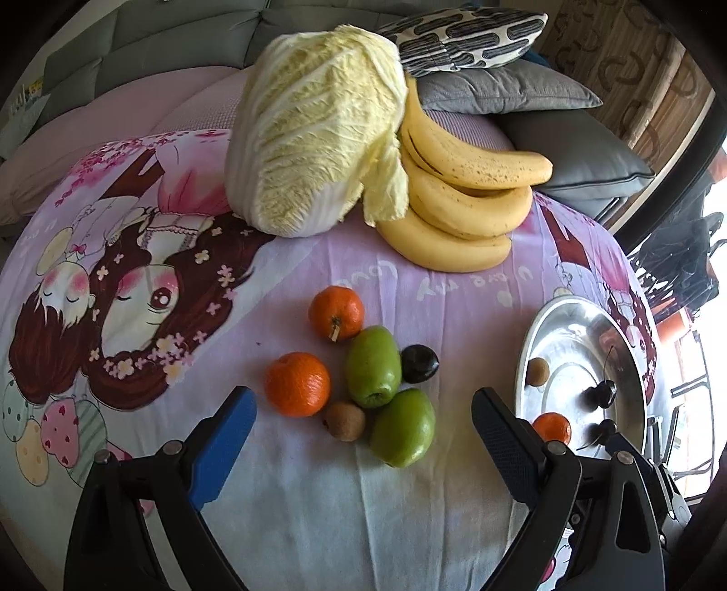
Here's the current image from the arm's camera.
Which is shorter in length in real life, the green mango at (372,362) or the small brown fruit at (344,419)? The small brown fruit
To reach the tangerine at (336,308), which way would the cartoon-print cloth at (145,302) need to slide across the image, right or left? Right
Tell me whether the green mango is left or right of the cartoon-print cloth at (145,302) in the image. Right
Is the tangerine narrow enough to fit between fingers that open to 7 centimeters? Yes
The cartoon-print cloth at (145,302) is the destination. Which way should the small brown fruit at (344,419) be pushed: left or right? Left
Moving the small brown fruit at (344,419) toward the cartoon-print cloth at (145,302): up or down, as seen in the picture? Up
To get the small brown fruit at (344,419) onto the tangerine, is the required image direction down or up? Up
